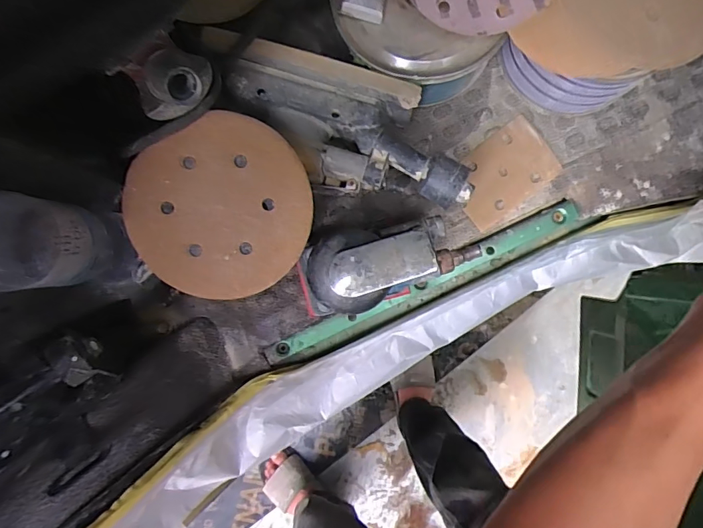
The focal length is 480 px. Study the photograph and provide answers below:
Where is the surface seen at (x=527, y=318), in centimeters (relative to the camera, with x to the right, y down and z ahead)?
(43.8, 13.7, 118.6)

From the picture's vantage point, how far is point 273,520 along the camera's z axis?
1.142 m

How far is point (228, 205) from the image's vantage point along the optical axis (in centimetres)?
38.2

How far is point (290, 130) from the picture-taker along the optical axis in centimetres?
40.7

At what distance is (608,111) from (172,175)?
0.407 m

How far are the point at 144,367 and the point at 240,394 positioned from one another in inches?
3.61

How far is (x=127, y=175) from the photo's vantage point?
1.223 feet

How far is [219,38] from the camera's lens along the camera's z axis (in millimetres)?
401

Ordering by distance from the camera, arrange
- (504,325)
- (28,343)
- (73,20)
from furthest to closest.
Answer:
(504,325) → (28,343) → (73,20)

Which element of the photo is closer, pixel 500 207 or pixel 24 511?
pixel 24 511

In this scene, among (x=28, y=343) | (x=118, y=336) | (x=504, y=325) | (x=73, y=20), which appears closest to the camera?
(x=73, y=20)

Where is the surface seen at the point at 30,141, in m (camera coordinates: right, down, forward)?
(-0.191, -0.073, 0.283)

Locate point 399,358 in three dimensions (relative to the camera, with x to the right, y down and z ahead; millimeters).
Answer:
(49, 96, 485)

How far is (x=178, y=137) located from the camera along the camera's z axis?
1.221 ft

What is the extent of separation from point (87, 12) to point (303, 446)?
1.015 metres

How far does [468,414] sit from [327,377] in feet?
2.602

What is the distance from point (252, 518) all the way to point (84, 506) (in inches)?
36.35

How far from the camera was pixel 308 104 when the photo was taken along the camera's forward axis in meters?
0.400

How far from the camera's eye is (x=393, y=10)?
1.325 feet

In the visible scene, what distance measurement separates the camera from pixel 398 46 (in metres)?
0.404

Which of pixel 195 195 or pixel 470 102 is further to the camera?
pixel 470 102

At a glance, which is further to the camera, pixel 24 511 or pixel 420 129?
pixel 420 129

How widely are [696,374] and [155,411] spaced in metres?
0.385
